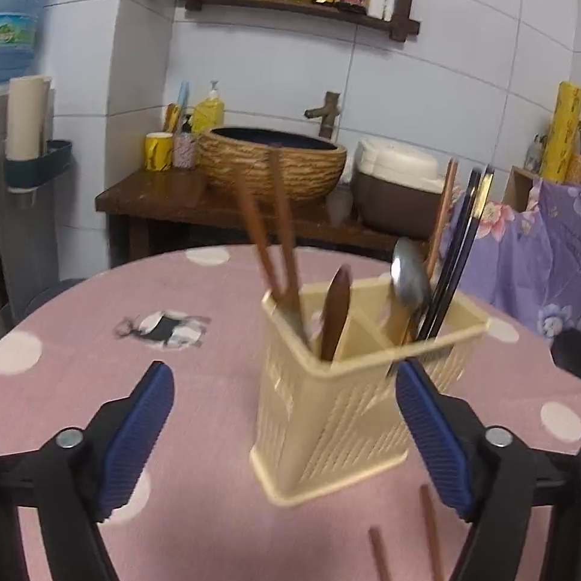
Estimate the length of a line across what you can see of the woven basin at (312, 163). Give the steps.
Physical span ≈ 34.3 cm
Opposite edges: (197, 153), (339, 177)
Apparent span = √((339 − 197)² + (177 − 153)²) = 144 px
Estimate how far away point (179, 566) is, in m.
0.177
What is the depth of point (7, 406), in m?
0.251
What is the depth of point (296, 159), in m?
0.772
